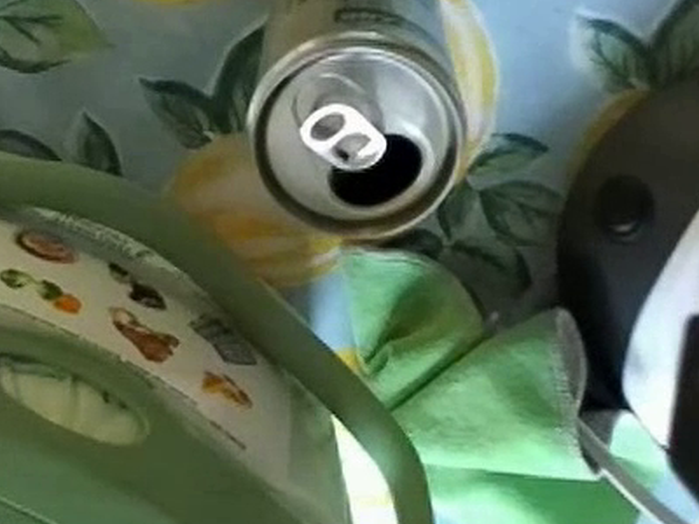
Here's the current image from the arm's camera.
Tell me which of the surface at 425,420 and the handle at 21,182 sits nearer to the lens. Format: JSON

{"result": "handle at 21,182"}

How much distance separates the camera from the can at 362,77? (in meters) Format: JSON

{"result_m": 0.324}

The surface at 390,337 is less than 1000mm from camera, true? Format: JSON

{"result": true}

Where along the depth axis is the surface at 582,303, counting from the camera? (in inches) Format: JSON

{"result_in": 19.4}

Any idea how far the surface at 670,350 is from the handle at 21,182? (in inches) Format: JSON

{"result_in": 9.1}

